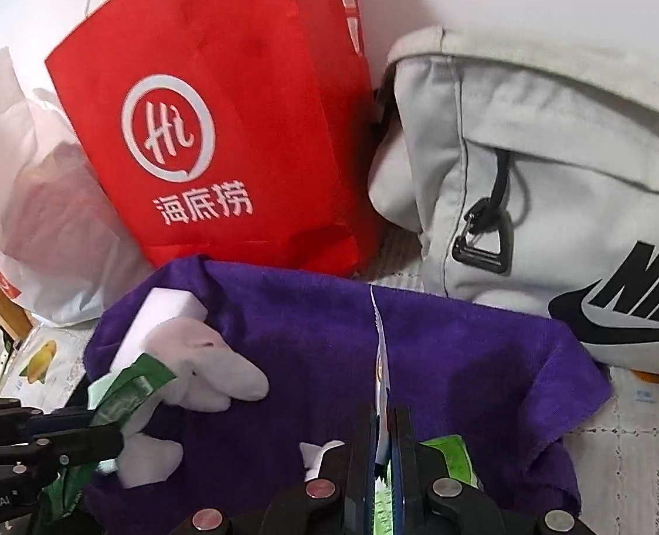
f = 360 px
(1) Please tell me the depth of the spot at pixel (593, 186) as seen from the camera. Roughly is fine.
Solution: Somewhere near 13 cm.
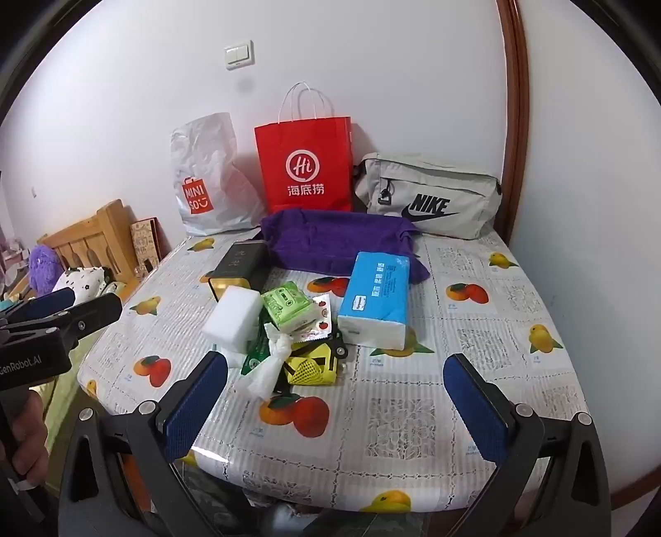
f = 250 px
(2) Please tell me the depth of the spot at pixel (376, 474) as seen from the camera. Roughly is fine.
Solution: Somewhere near 20 cm.
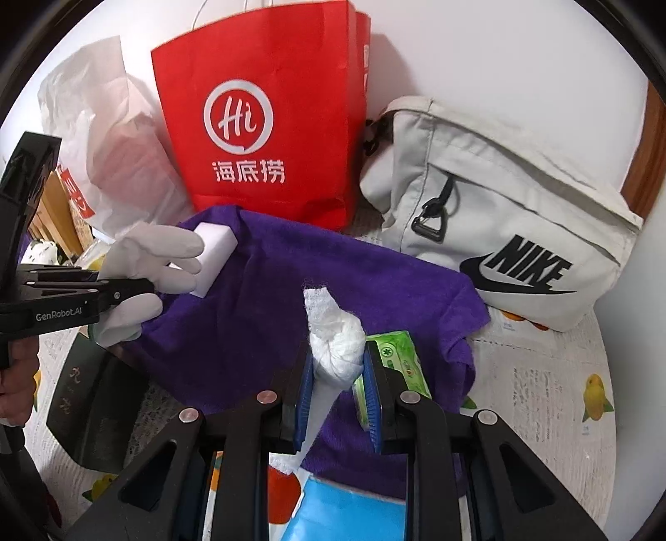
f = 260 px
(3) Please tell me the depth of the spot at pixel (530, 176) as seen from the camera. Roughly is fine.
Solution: Somewhere near 17 cm.
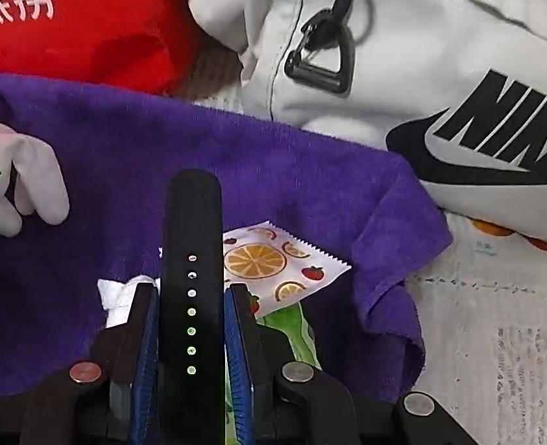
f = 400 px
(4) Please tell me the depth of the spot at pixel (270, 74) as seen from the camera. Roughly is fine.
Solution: Somewhere near 20 cm.
